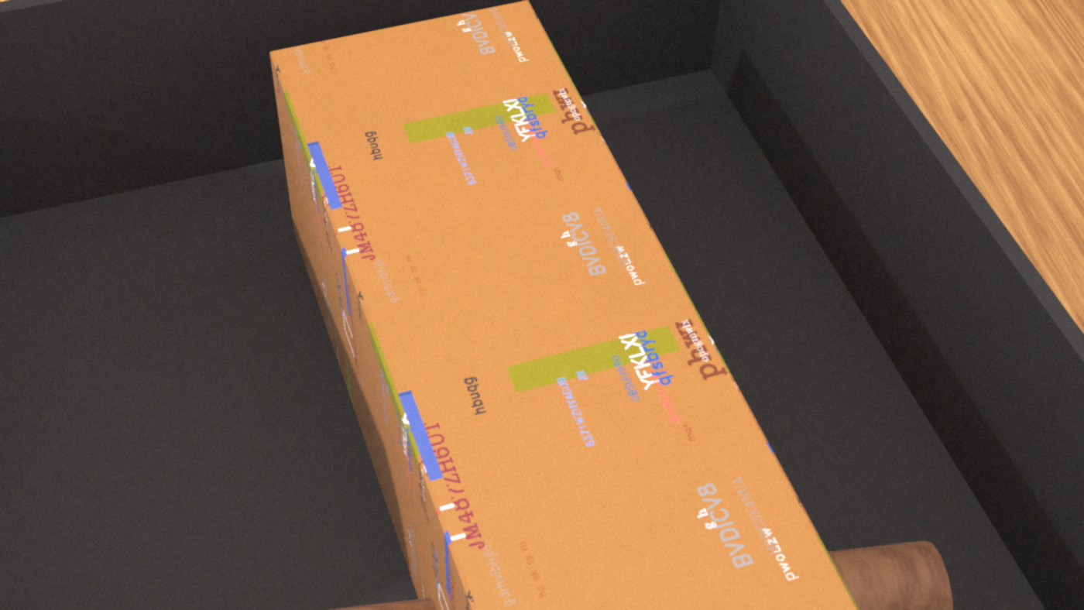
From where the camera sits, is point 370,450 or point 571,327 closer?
point 571,327

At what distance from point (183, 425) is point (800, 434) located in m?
0.163

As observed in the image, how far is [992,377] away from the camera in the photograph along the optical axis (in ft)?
1.269

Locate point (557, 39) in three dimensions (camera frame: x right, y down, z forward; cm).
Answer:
(0.5, -8.1, 48.7)

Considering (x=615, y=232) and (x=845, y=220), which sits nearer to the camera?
(x=615, y=232)

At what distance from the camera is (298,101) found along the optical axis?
1.314 feet

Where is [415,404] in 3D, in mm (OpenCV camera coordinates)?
(-27, 21, 338)

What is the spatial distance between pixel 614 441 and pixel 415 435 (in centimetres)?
4.2

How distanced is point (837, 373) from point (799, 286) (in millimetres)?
32

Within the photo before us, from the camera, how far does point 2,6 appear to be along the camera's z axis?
1.372 feet

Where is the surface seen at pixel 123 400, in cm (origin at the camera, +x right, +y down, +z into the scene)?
(-11.1, 2.5, 42.4)

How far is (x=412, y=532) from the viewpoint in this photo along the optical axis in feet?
1.202

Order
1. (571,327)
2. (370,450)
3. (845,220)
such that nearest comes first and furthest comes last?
1. (571,327)
2. (370,450)
3. (845,220)

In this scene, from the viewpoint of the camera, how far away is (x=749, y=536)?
318mm

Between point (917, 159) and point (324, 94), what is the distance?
150mm

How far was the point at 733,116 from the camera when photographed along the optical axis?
50.4 centimetres

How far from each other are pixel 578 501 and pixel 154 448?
0.141 m

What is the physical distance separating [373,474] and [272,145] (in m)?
0.122

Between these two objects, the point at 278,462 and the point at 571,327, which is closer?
the point at 571,327

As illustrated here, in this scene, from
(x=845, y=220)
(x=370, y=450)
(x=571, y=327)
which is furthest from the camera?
(x=845, y=220)

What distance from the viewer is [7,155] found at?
0.451 m

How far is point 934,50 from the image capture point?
53.2 centimetres

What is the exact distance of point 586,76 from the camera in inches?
19.79
